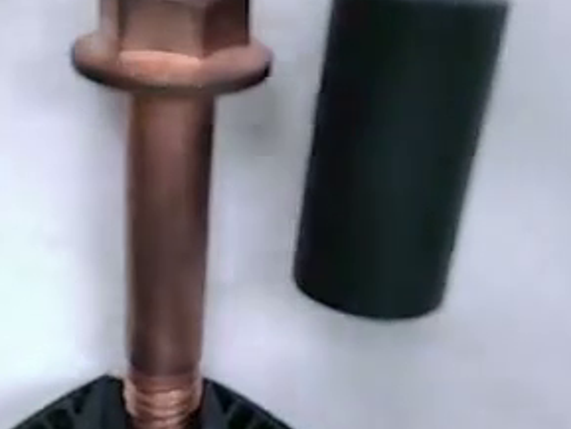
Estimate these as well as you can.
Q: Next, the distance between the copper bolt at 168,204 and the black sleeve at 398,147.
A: 2.6 centimetres
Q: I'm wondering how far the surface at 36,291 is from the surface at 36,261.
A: 0.4 centimetres
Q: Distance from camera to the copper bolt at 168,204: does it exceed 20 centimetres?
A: no
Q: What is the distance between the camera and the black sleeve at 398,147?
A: 9.3 centimetres
